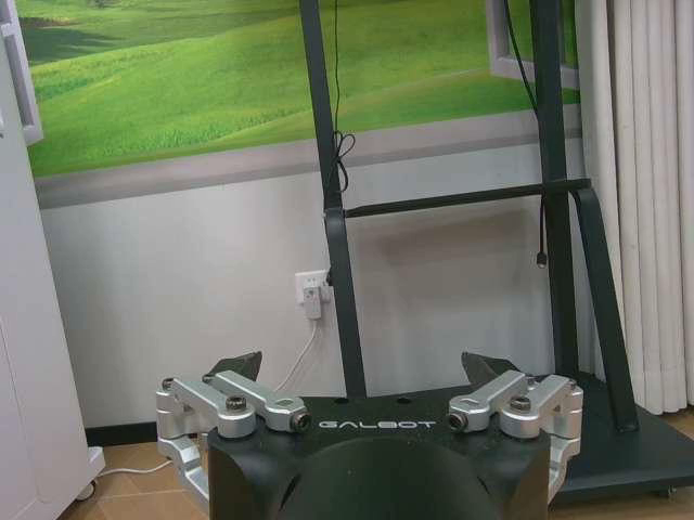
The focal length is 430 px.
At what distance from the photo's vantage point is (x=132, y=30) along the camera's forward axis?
1070 millimetres

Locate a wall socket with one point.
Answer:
[311, 290]

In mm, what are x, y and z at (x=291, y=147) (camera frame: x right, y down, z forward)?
(-131, -299, 1098)

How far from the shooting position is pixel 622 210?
95.7 cm

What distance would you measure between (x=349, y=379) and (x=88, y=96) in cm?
97.9

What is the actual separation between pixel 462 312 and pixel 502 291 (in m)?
0.119

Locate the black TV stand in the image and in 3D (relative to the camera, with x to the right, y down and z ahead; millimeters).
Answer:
[347, 271], at (11, 16, 856)

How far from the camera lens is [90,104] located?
109.6 centimetres

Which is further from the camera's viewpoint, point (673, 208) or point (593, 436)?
point (673, 208)

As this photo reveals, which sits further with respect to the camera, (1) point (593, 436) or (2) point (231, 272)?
(2) point (231, 272)

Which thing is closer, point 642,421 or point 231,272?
point 642,421

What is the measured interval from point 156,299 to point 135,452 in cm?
42.5

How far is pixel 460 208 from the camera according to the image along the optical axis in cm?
110.1

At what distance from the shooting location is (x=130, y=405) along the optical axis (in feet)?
3.946

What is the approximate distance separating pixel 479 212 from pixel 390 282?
0.964 ft

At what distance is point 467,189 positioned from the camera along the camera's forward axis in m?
1.095

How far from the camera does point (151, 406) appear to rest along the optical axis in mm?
1171

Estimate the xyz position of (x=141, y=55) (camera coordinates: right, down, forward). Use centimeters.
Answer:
(-51.2, -53.2, 107.8)

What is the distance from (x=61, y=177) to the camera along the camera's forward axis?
1122 mm
